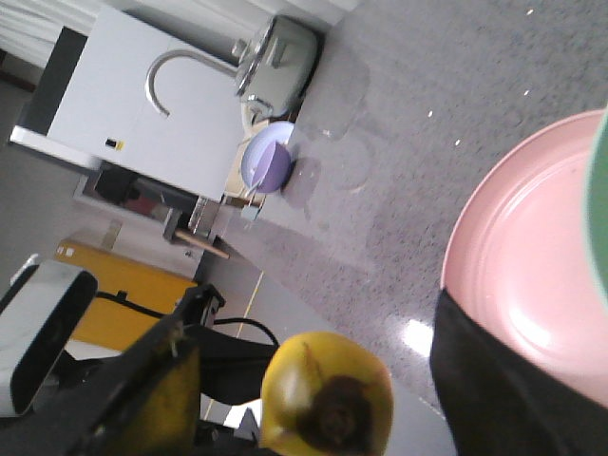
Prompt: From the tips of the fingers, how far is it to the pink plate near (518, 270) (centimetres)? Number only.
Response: 27.8

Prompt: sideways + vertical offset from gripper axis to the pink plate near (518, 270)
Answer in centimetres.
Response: right: 15.5, down: 8.7

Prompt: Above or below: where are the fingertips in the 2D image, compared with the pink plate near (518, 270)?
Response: below

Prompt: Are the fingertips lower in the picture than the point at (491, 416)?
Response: no

